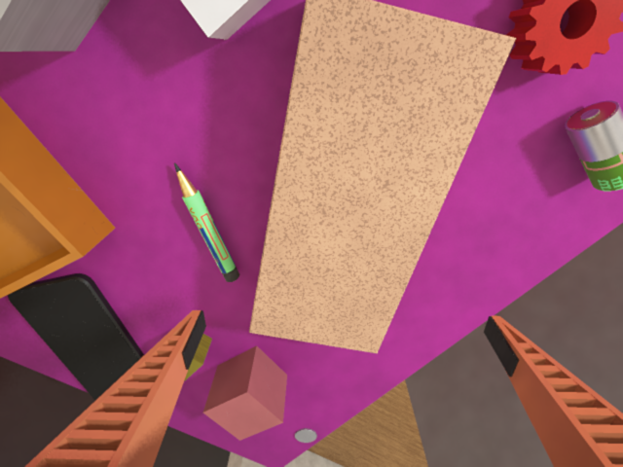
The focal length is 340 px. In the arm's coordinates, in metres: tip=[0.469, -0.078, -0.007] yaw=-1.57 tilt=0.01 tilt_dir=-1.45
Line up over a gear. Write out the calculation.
Gear: at (578, 30)
Where the gripper would land: (333, 215)
Error right in the picture ≈ 0.128 m
Error up in the picture ≈ 0.095 m
Picture right, in the arm's axes = (cos(yaw), sin(yaw)) = (cos(-1.57), sin(-1.57)) = (0.001, -1.000)
Picture up, in the arm's axes = (-sin(yaw), cos(yaw)) = (1.000, 0.001)
Move = error right × picture right + error up × picture up = 0.128 × (0.001, -1.000) + 0.095 × (1.000, 0.001) = (0.095, -0.128) m
Target = tip + move = (0.469, -0.078) + (0.095, -0.128) = (0.564, -0.206) m
Length of the move = √(0.095² + (-0.128)²) = 0.159 m
Already lined up (within 0.02 m)? 0.159 ≥ 0.02, so no
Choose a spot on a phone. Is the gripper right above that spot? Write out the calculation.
Phone: at (79, 329)
Where the gripper would land: (333, 215)
Error right in the picture ≈ -0.216 m
Error up in the picture ≈ -0.131 m
Picture right, in the arm's axes = (cos(yaw), sin(yaw)) = (cos(-1.57), sin(-1.57)) = (0.001, -1.000)
Picture up, in the arm's axes = (-sin(yaw), cos(yaw)) = (1.000, 0.001)
Move = error right × picture right + error up × picture up = -0.216 × (0.001, -1.000) + (-0.131) × (1.000, 0.001) = (-0.131, 0.216) m
Target = tip + move = (0.469, -0.078) + (-0.131, 0.216) = (0.338, 0.138) m
Length of the move = √((-0.131)² + 0.216²) = 0.253 m
Lined up (within 0.02 m)? 0.253 ≥ 0.02, so no
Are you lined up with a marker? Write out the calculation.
Marker: at (207, 228)
Where the gripper would land: (333, 215)
Error right in the picture ≈ -0.087 m
Error up in the picture ≈ -0.028 m
Picture right, in the arm's axes = (cos(yaw), sin(yaw)) = (cos(-1.57), sin(-1.57)) = (0.001, -1.000)
Picture up, in the arm's axes = (-sin(yaw), cos(yaw)) = (1.000, 0.001)
Move = error right × picture right + error up × picture up = -0.087 × (0.001, -1.000) + (-0.028) × (1.000, 0.001) = (-0.028, 0.087) m
Target = tip + move = (0.469, -0.078) + (-0.028, 0.087) = (0.441, 0.009) m
Length of the move = √((-0.028)² + 0.087²) = 0.091 m
Lined up (within 0.02 m)? 0.091 ≥ 0.02, so no
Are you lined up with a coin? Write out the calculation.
Coin: at (306, 435)
Where the gripper would land: (333, 215)
Error right in the picture ≈ -0.018 m
Error up in the picture ≈ -0.295 m
Picture right, in the arm's axes = (cos(yaw), sin(yaw)) = (cos(-1.57), sin(-1.57)) = (0.001, -1.000)
Picture up, in the arm's axes = (-sin(yaw), cos(yaw)) = (1.000, 0.001)
Move = error right × picture right + error up × picture up = -0.018 × (0.001, -1.000) + (-0.295) × (1.000, 0.001) = (-0.295, 0.018) m
Target = tip + move = (0.469, -0.078) + (-0.295, 0.018) = (0.174, -0.060) m
Length of the move = √((-0.295)² + 0.018²) = 0.296 m
Lined up (within 0.02 m)? 0.296 ≥ 0.02, so no
